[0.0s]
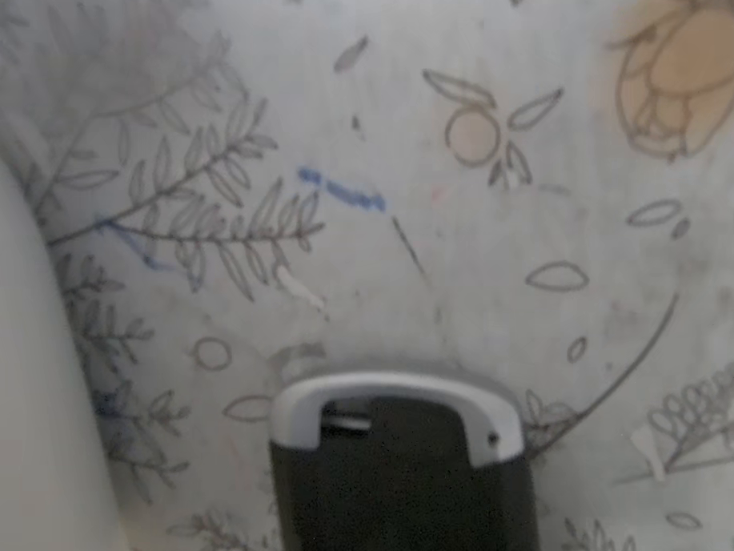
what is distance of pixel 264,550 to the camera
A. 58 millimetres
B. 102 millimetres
B. 102 millimetres

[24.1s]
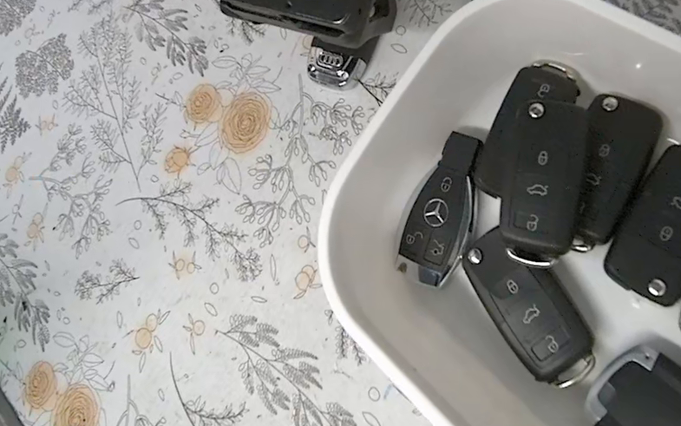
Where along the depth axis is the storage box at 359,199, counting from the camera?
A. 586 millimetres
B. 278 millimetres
B. 278 millimetres

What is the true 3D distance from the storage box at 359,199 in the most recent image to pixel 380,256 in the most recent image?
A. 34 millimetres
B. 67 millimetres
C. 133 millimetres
A. 34 millimetres

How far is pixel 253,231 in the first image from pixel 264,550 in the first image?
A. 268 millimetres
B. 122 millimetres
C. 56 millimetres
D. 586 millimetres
C. 56 millimetres

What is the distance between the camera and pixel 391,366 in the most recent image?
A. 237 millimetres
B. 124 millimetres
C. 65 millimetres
A. 237 millimetres

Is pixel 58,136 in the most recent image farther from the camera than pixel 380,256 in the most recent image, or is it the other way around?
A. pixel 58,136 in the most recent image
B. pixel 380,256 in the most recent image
A. pixel 58,136 in the most recent image

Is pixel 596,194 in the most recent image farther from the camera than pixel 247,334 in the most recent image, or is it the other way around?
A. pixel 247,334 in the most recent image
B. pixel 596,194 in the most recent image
A. pixel 247,334 in the most recent image

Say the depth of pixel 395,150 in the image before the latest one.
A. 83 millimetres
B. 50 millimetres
A. 83 millimetres

